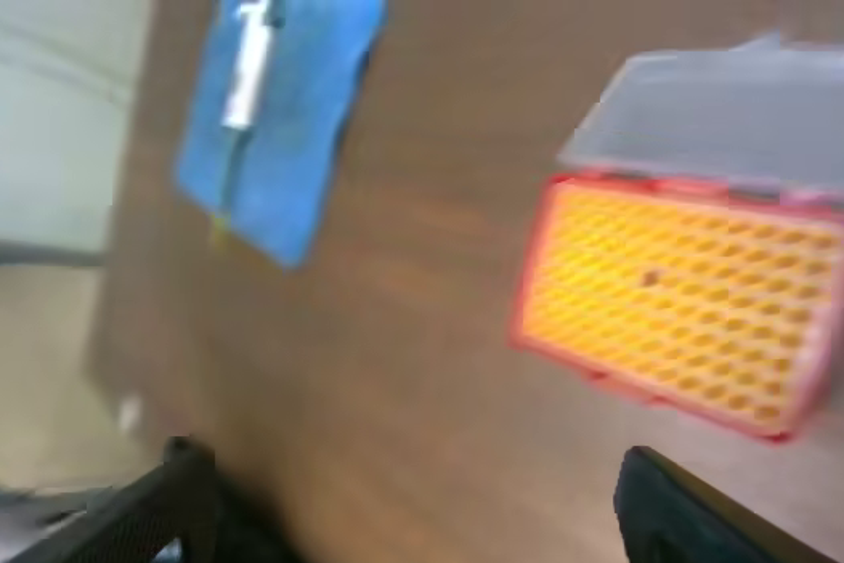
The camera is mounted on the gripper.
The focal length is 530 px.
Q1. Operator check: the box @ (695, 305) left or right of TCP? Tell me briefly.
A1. To bring the tool in line with the box @ (695, 305), nudge it right.

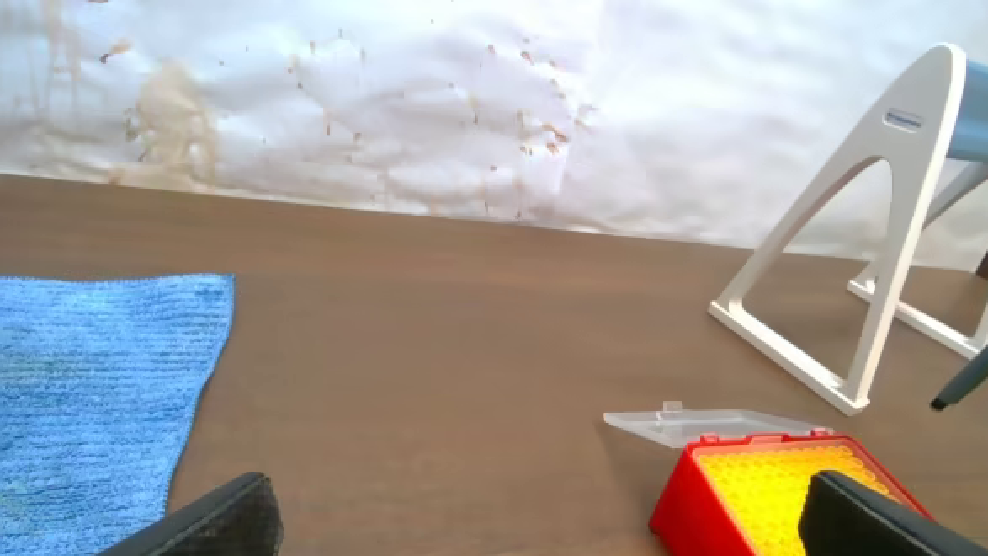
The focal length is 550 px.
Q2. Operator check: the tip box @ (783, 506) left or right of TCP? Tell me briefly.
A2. To bring the tool in line with the tip box @ (783, 506), nudge it right.

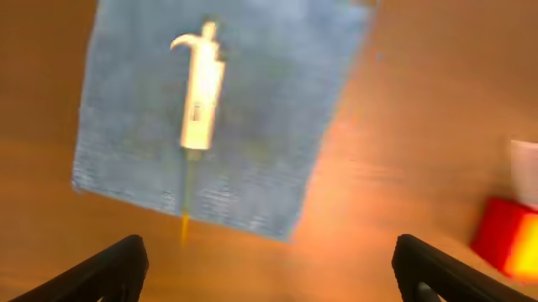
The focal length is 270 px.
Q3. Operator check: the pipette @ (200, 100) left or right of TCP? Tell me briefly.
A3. To bring the tool in line with the pipette @ (200, 100), nudge it left.

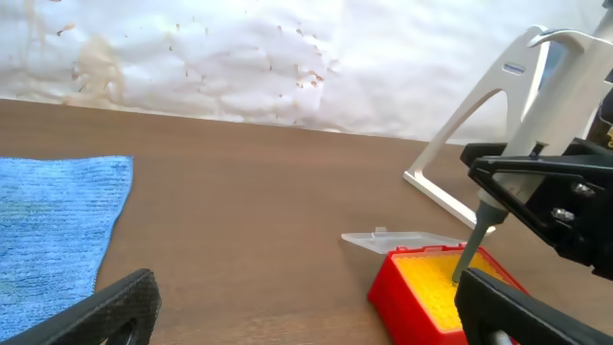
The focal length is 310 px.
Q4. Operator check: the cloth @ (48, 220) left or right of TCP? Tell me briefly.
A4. To bring the tool in line with the cloth @ (48, 220), nudge it left.

